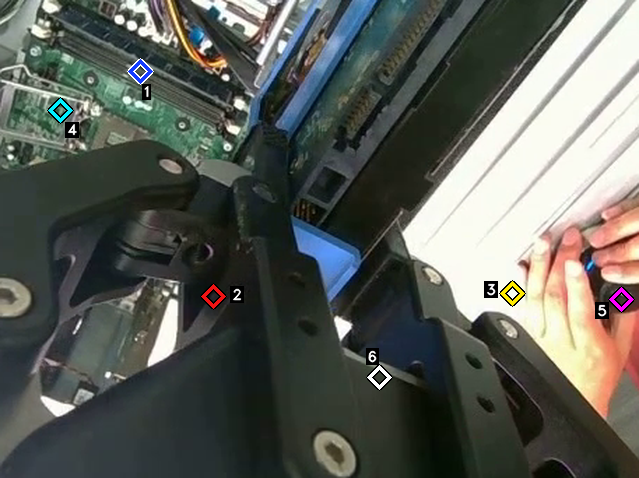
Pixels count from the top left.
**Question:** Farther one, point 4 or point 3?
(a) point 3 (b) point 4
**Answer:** (a)

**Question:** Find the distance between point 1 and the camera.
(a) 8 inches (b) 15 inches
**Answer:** (b)

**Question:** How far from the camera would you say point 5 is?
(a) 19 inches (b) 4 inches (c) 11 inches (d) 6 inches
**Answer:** (a)

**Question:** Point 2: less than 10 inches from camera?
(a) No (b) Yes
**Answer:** (b)

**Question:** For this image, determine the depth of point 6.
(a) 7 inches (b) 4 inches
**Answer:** (b)

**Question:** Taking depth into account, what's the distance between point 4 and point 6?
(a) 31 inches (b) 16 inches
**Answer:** (b)

